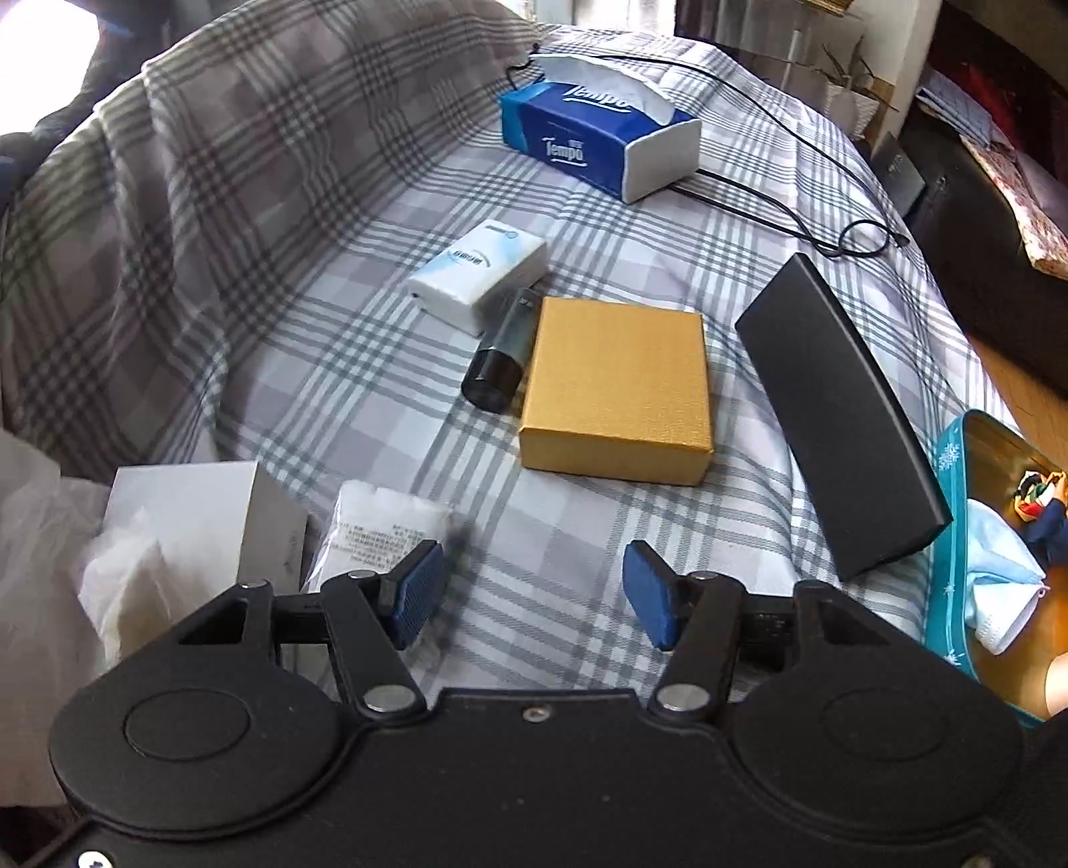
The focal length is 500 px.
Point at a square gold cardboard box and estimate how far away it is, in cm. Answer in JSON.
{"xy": [617, 390], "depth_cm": 22.4}
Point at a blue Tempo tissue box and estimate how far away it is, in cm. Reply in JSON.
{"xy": [595, 137], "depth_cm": 34.1}
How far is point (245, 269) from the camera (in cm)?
28.3
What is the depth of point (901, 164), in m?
0.796
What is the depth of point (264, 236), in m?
0.288
